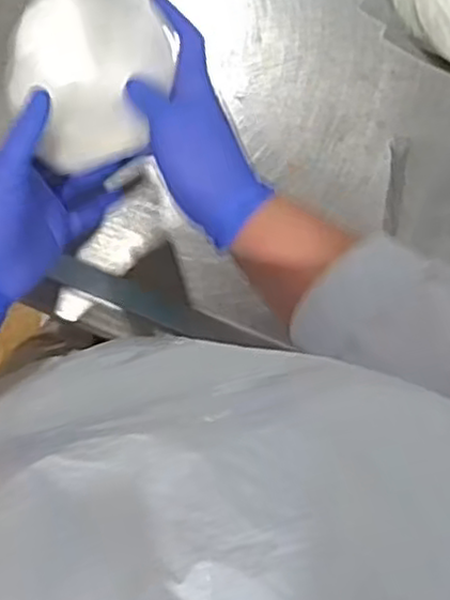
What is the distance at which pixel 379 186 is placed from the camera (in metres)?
0.652

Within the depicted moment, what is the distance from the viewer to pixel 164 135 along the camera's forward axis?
1.539 feet

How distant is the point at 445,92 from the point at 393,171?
0.285 ft

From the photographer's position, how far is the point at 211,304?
619mm

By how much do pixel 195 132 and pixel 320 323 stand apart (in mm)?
143

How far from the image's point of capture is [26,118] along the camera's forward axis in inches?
16.56

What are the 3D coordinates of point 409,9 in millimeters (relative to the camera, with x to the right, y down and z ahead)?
(168, -265, 660)

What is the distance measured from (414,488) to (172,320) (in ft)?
1.318

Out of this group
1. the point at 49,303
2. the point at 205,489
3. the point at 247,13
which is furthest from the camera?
the point at 247,13

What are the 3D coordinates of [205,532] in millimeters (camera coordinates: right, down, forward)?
(-6, 58, 202)

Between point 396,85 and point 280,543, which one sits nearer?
point 280,543

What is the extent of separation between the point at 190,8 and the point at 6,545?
22.16 inches

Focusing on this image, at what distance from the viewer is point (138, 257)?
624 mm

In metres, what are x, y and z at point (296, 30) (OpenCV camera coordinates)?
(0.066, -0.246, 0.654)

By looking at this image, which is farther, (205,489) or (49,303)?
(49,303)

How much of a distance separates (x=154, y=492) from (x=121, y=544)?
0.77 inches

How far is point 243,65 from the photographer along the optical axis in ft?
2.129

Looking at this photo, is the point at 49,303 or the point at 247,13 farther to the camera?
the point at 247,13

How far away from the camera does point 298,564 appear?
0.189 m

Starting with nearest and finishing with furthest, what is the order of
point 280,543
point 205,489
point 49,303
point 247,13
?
point 280,543 → point 205,489 → point 49,303 → point 247,13

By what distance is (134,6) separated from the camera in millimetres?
452

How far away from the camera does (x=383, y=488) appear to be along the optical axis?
21.9 centimetres

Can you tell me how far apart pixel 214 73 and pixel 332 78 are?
107 millimetres
